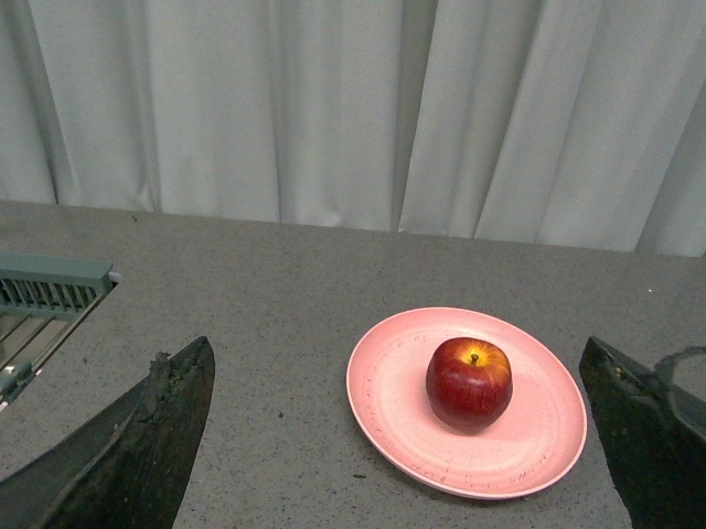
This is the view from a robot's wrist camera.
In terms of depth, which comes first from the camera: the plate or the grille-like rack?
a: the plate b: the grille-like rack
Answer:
a
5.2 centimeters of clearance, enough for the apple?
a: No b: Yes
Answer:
a
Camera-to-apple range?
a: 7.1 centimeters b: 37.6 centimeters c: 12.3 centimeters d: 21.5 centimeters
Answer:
b
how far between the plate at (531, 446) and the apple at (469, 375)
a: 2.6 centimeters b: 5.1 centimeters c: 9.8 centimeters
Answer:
c
